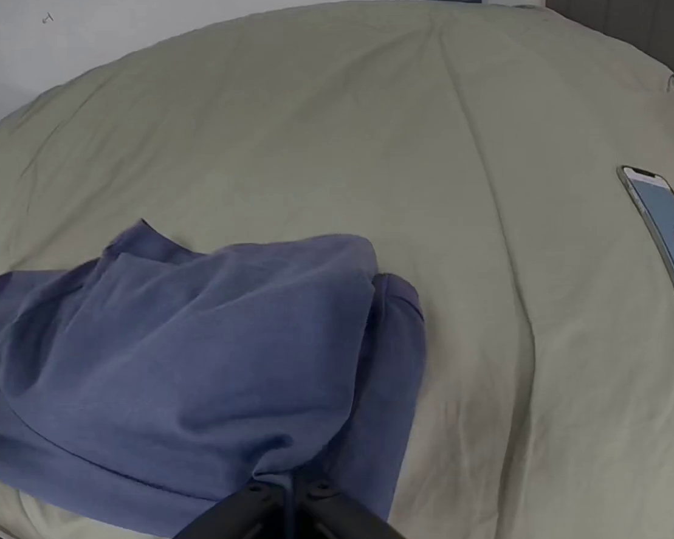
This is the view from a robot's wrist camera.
From this vantage point, how far off is the spot at x=291, y=403 in meters? No need to be exact.
Answer: 0.12 m
How distant is the spot at x=43, y=90 from the spot at x=448, y=91 in meters? No need to be exact.
Answer: 1.43 m
Please report the distance between the lens and the spot at x=448, y=91. (Unit: meters) No need to be exact.
Answer: 0.33 m
